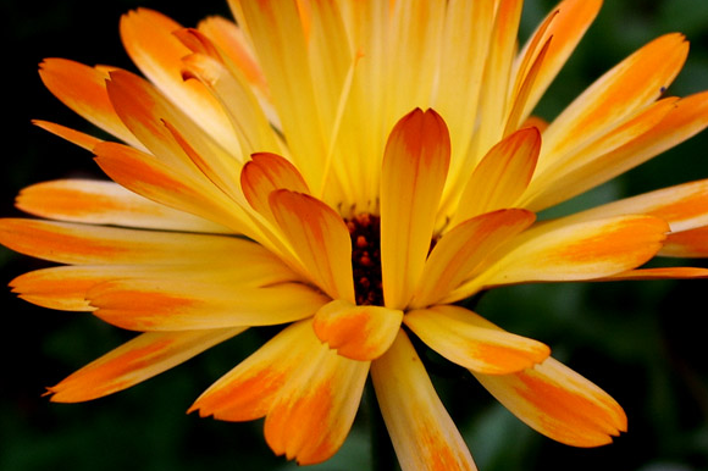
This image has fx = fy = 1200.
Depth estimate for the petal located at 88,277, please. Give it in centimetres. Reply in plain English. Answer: Along the camera's viewing axis, the petal located at 88,277 is 9.8 centimetres out.
